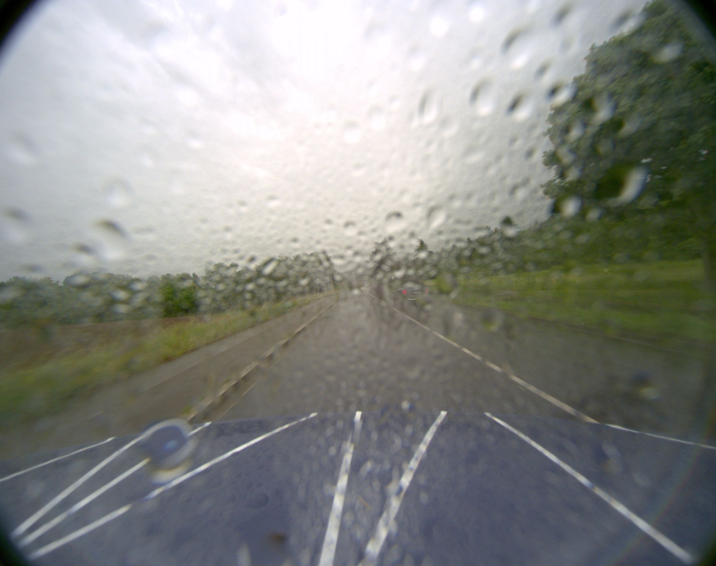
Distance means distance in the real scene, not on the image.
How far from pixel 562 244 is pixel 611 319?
248 ft

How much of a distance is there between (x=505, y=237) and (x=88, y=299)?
124 meters

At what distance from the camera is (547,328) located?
27.6 feet

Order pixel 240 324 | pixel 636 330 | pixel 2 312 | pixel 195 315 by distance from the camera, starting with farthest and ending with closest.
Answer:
pixel 2 312, pixel 195 315, pixel 240 324, pixel 636 330

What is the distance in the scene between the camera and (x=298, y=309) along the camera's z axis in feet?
52.4

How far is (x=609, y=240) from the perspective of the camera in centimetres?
5472

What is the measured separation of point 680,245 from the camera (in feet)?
132

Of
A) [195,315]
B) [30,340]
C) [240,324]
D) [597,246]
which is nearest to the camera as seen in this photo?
[240,324]

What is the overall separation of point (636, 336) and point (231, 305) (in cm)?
7081

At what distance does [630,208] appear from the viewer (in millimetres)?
12461

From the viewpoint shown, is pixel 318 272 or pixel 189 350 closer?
pixel 189 350

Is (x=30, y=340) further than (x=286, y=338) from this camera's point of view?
Yes

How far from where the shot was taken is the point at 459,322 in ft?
31.1

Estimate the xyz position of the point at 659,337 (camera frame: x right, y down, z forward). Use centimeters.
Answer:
(663, 113, 555)

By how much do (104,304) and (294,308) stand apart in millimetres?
83261

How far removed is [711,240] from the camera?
30.0 feet

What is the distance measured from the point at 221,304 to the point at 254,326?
62.6m

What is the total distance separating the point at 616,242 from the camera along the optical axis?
160ft

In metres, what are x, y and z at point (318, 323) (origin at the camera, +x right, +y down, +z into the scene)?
(-1.87, 1.69, 11.40)

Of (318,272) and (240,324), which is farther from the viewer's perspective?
(318,272)

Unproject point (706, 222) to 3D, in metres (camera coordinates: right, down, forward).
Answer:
(12.60, -2.31, 9.13)

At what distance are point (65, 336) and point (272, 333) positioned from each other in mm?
55783

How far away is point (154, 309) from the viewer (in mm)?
65810
